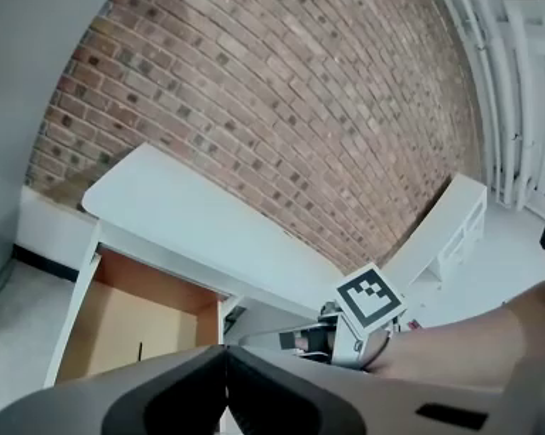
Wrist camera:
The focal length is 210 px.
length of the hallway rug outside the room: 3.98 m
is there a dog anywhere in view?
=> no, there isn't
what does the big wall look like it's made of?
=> it looks like it's made of brick.
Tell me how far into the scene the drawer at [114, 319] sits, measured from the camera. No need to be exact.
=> Close to 33 centimeters.
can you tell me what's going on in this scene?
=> it's a tilted, wide-angle view of a room with white furniture along a wall, including one piece that's pulled open. someone's bare arm reaches in from the right near a device with a black and white square marker on it. dark gripper fingers show at the bottom edge.
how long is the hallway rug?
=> 3.98 m
